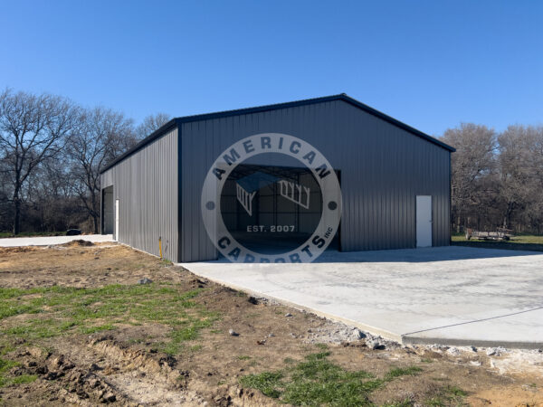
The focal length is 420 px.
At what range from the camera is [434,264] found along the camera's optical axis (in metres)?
12.5

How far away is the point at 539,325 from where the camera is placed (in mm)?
5906

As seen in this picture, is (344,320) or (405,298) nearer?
(344,320)

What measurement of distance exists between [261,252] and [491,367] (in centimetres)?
1175

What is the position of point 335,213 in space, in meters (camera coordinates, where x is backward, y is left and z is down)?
(-18.81, -2.83, 0.46)

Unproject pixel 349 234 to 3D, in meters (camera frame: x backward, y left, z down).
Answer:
(-15.76, -2.91, 1.16)

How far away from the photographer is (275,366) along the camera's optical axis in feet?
14.5

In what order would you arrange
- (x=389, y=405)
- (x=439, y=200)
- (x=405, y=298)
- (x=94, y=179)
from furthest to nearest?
(x=94, y=179)
(x=439, y=200)
(x=405, y=298)
(x=389, y=405)

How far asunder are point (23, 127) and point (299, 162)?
2531 centimetres

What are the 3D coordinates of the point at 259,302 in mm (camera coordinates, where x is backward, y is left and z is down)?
(-7676, 221, 1793)

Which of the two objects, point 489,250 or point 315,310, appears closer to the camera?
point 315,310

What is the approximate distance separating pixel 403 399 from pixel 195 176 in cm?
1002

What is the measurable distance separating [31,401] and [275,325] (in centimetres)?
329

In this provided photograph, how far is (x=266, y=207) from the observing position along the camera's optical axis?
3033cm

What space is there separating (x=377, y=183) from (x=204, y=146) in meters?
7.29

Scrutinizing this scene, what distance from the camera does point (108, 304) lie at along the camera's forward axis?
745cm

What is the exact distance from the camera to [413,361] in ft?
15.2

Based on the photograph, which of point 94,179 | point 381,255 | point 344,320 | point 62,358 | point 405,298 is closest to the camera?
point 62,358

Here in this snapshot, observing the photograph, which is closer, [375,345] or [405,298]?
[375,345]

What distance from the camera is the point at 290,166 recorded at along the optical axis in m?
14.6

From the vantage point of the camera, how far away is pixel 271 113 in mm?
14188

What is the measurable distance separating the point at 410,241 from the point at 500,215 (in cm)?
2231

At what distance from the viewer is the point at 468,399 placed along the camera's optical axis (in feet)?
11.9
